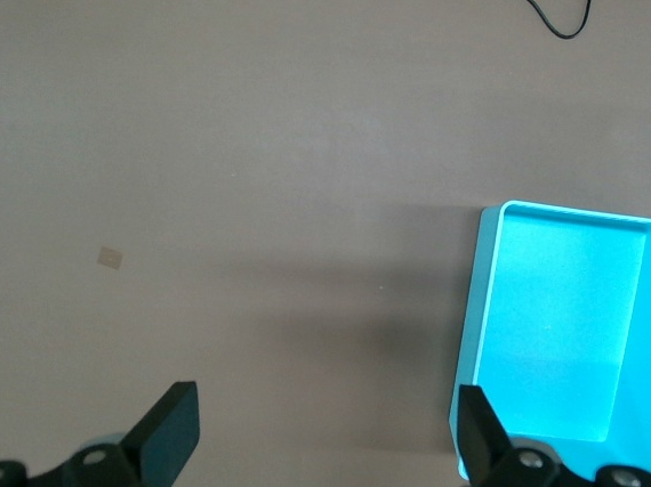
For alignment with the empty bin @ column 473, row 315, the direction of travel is right.
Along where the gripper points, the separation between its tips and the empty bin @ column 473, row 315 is 0.363 meters.
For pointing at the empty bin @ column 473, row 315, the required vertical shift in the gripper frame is down.
